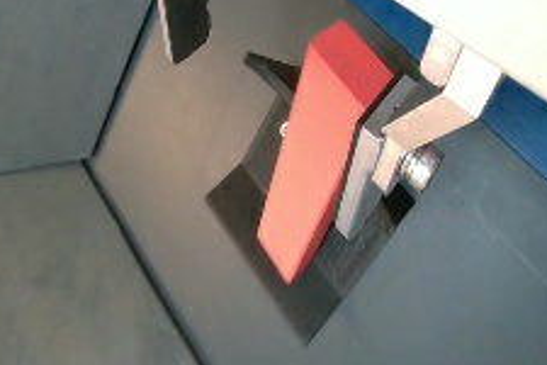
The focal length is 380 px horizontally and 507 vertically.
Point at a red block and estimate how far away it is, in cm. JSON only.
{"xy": [341, 79], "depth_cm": 17.2}
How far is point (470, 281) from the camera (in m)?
0.25
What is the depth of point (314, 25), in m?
0.29
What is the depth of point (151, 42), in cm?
38.2
